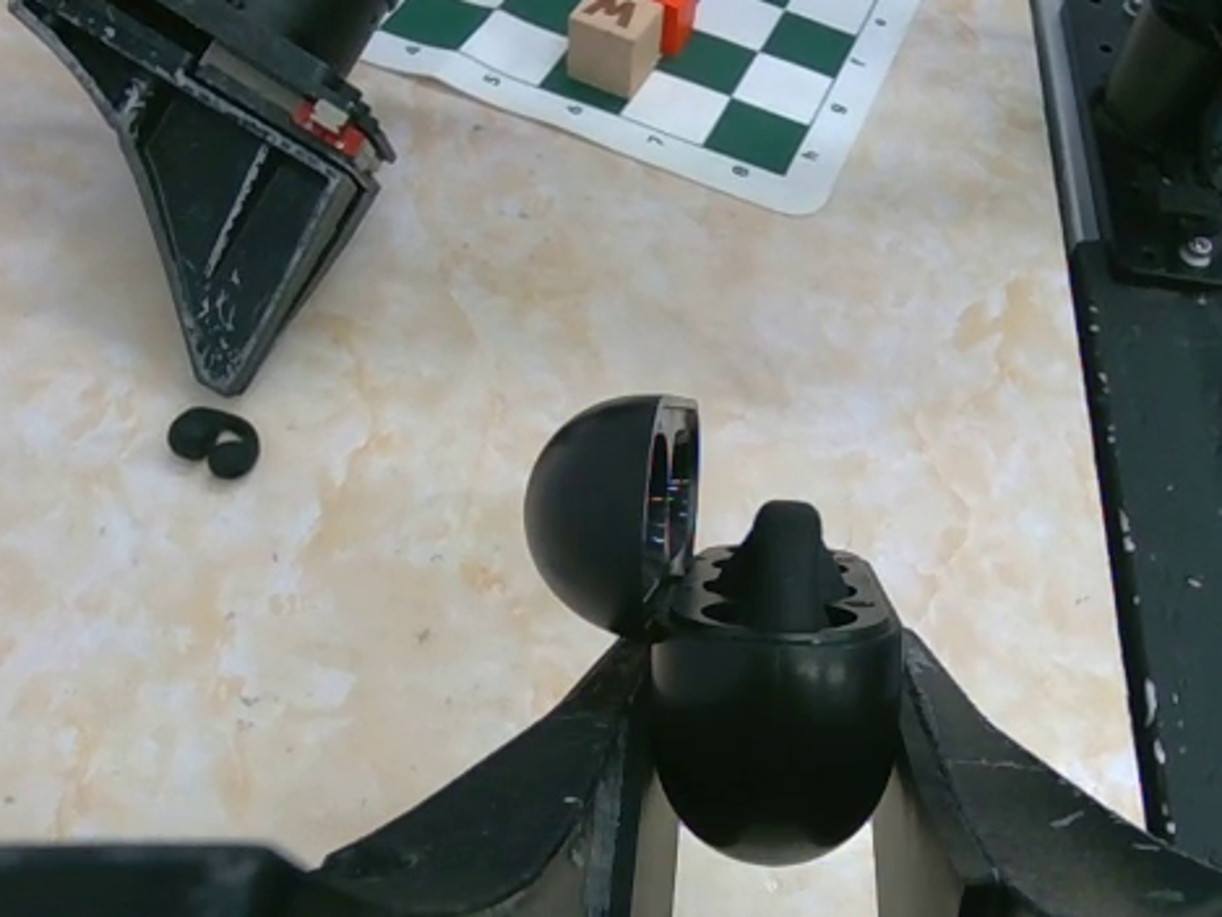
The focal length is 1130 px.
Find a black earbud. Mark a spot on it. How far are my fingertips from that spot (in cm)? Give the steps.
Where the fingertips would meet: pixel (771, 657), depth ~ 14.9 cm
Black earbud: pixel (212, 433), depth ~ 34.9 cm
Forward = object depth - fingertip depth = 34.9 - 14.9 = 20.0 cm
Right of the fingertips ~ -17.4 cm
Down from the fingertips ~ -4.3 cm
Distance = sqrt(forward**2 + right**2 + down**2) = sqrt(20.0**2 + (-17.4)**2 + (-4.3)**2) = 26.9 cm
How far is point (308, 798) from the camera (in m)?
0.304
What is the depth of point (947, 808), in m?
0.085
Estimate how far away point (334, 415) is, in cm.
37.0
